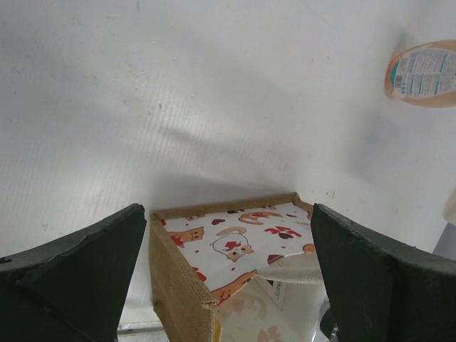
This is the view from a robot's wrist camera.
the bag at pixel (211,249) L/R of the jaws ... left
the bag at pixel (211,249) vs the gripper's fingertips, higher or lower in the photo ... lower
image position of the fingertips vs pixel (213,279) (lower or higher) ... higher
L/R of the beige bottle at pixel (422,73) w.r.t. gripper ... right
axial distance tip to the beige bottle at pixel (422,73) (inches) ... 11
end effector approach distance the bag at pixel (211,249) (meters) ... 0.03
